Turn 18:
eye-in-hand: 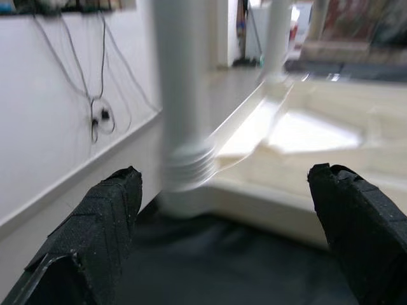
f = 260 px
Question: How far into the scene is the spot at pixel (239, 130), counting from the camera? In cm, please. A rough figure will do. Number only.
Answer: 32

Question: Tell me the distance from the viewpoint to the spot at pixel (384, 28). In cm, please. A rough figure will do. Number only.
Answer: 86

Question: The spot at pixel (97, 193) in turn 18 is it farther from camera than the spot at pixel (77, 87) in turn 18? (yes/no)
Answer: No

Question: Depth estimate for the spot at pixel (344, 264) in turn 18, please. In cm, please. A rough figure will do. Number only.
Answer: 8

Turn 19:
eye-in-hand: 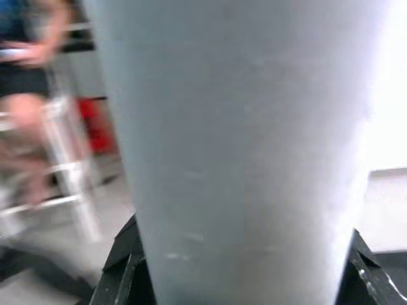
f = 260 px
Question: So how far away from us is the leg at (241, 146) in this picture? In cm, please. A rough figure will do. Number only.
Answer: 5

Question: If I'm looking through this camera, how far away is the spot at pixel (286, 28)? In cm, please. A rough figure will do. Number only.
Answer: 4

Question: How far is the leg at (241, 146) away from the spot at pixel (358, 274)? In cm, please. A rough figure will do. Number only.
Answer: 5

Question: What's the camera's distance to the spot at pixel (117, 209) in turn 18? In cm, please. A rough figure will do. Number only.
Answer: 8

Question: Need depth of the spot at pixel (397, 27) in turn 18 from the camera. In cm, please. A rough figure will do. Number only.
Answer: 85

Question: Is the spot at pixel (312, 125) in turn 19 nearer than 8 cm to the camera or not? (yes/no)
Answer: Yes

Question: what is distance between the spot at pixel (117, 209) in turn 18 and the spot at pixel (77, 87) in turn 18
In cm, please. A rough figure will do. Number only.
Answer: 134

